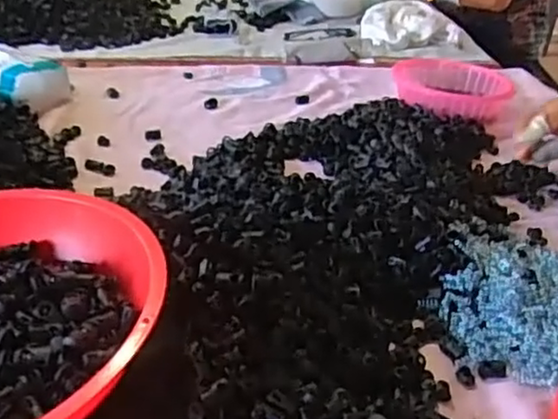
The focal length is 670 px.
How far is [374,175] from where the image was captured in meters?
0.721

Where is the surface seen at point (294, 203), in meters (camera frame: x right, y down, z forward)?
(0.014, -0.006, 0.603)

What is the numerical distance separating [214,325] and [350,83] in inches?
25.68

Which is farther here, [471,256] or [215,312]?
[471,256]

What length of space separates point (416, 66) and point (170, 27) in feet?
1.645

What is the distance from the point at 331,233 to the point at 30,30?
839mm

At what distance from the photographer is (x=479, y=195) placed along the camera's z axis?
0.702 metres

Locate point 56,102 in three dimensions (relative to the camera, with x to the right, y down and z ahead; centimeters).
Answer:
(-29.9, -14.5, 93.2)

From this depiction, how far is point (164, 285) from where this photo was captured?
411mm

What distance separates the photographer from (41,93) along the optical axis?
91.1 cm

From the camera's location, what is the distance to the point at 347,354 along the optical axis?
469mm

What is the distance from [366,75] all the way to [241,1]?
50.5cm

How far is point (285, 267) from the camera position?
507 millimetres

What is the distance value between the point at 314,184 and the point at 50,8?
804 mm

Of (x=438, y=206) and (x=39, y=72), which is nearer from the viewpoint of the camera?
(x=438, y=206)

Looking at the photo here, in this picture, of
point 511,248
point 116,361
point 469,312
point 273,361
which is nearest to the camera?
point 116,361

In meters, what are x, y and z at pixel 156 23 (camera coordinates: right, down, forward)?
(-0.226, -0.344, 1.261)

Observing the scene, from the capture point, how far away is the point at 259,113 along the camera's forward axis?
0.948 metres

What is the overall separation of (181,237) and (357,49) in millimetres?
743

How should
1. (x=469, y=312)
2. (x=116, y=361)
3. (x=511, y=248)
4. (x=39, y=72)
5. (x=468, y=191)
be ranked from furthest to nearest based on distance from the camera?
(x=39, y=72) → (x=468, y=191) → (x=511, y=248) → (x=469, y=312) → (x=116, y=361)

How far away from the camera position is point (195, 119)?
91.8cm

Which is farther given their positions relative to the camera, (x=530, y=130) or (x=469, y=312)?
(x=530, y=130)

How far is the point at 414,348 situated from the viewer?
0.493 meters
